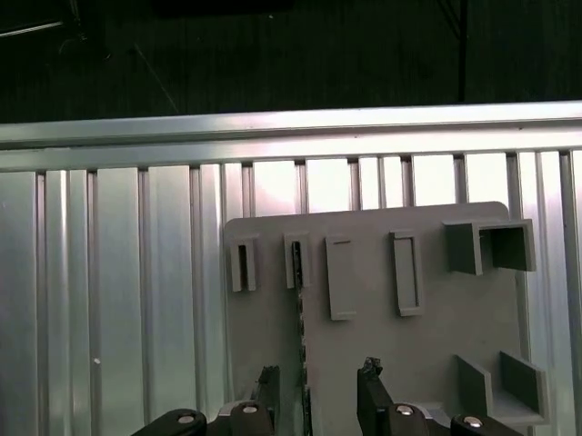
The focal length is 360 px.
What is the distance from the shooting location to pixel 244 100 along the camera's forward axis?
1.053m

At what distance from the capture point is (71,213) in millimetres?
268

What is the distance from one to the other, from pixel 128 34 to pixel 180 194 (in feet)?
3.413

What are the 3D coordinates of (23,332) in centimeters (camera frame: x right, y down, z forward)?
(-19.9, 8.3, 26.4)

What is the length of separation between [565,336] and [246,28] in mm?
1091

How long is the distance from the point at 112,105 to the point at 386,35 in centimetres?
84.1

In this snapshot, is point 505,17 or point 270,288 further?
point 505,17

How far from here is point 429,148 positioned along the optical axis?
26.8 centimetres

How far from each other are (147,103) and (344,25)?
0.627 m

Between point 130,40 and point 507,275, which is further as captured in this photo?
point 130,40

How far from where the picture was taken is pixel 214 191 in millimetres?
269

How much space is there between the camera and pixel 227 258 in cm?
26.2

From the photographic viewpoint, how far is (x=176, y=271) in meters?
0.266

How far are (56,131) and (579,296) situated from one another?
0.411 m

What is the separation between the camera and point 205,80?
1056mm

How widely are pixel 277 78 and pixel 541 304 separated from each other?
3.132ft

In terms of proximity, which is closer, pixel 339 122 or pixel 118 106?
pixel 339 122

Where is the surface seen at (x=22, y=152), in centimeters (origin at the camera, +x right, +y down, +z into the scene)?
(-20.5, -5.3, 27.1)

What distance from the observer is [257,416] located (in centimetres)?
10.6

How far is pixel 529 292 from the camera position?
263mm

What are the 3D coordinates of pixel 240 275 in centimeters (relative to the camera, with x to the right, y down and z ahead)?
(-3.4, 3.6, 24.0)
